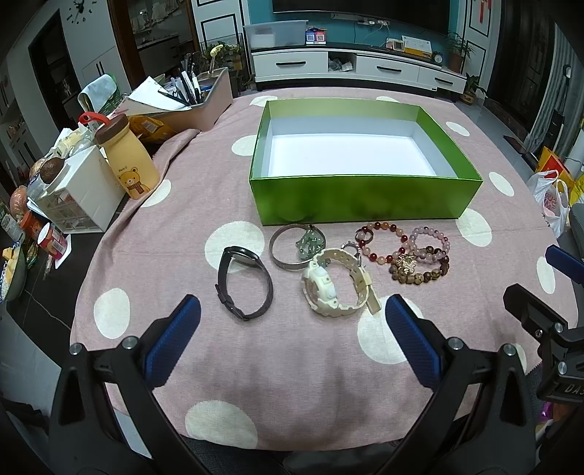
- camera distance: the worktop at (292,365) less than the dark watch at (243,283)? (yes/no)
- Yes
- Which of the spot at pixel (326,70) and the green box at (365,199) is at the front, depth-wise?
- The green box at (365,199) is nearer.
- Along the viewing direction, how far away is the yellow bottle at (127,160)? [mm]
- Somewhere near 264 millimeters.
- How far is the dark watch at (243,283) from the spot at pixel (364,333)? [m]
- The distance is about 0.131 meters.
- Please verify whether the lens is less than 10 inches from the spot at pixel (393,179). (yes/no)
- Yes
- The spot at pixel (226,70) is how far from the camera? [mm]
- Maybe 429 millimeters.
